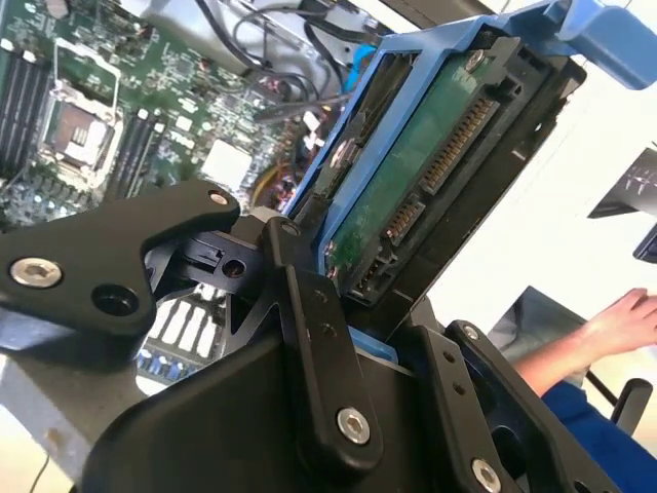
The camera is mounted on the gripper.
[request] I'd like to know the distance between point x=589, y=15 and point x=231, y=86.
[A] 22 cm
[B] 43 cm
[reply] B
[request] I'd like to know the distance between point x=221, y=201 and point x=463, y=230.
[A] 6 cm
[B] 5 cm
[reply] A
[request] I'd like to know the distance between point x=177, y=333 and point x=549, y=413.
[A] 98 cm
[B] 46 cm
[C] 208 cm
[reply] B
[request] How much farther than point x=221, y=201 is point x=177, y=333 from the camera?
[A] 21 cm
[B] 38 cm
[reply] B
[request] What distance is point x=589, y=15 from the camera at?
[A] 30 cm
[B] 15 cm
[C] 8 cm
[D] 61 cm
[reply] C
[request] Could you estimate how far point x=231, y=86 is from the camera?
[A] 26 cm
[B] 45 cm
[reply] B
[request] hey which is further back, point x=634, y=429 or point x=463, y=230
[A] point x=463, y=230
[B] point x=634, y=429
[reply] B
